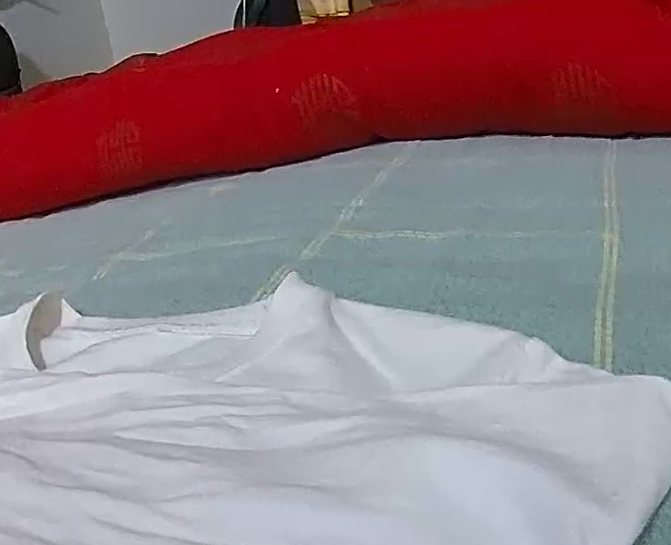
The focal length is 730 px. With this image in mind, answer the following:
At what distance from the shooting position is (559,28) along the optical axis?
53.5cm

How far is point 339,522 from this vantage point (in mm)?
183

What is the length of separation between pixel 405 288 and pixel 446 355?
89mm

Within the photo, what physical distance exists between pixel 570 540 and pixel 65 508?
5.96 inches

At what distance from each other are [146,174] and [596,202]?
40.6cm

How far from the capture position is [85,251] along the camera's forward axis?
1.743 ft

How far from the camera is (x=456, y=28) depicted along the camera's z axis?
566 millimetres

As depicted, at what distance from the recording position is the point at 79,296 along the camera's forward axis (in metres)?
0.435

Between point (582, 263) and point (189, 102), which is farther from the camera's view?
point (189, 102)

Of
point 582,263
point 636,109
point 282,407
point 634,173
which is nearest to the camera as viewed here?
point 282,407

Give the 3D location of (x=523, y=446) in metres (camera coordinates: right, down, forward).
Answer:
(0.053, 0.049, 0.201)

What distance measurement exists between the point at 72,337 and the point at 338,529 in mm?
217

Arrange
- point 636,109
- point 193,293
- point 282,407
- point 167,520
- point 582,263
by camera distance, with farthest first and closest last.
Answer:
point 636,109
point 193,293
point 582,263
point 282,407
point 167,520

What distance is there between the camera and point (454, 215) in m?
0.420

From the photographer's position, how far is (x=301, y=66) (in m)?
0.598

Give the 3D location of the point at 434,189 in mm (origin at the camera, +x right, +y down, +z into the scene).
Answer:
(62, -54, 472)

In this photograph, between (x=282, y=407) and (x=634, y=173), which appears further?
(x=634, y=173)

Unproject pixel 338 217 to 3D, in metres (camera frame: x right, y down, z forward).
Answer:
(0.001, -0.034, 0.456)

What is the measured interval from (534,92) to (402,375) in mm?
354

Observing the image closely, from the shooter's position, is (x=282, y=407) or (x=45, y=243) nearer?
(x=282, y=407)

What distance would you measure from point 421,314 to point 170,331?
0.114 meters

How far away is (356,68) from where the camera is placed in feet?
1.897

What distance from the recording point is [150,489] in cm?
21.4
